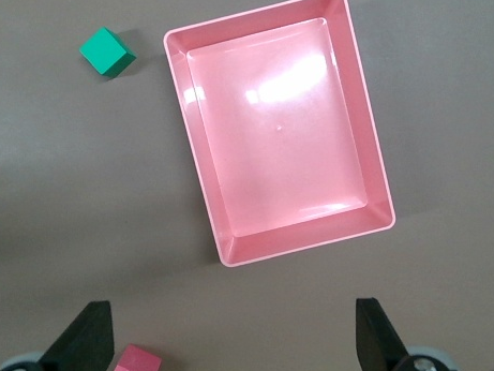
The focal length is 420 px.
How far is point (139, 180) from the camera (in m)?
0.645
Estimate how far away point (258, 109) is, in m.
0.632
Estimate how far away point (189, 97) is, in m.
0.591
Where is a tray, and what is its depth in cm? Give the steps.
Pixel: (378, 187)
Endpoints: (252, 11), (311, 247)
Size in the image = sqrt((311 - 252)**2 + (247 - 11)**2) = 243 px
Physical size ~ 32.3 cm
Distance from the camera = focal length * physical size / size in the image = 420 * 32.3 / 243 = 55.8 cm
